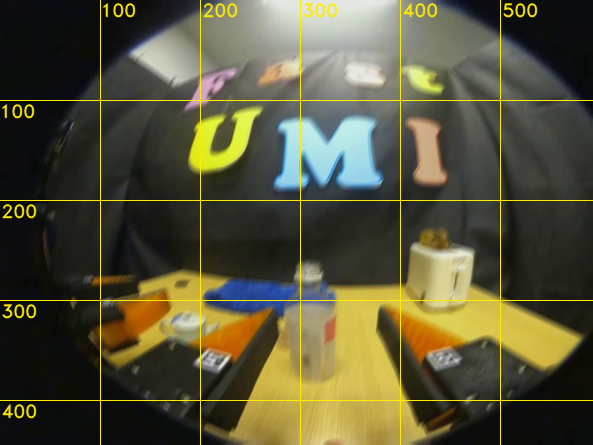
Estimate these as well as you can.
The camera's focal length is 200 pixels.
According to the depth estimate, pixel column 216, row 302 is 47 centimetres from the camera.
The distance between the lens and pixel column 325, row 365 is 18 centimetres.
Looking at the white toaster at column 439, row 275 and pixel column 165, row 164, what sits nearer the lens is the white toaster at column 439, row 275.
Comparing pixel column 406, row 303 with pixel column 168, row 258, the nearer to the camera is pixel column 406, row 303.
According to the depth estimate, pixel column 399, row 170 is 59 centimetres from the camera.
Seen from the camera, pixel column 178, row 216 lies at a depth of 79 centimetres.
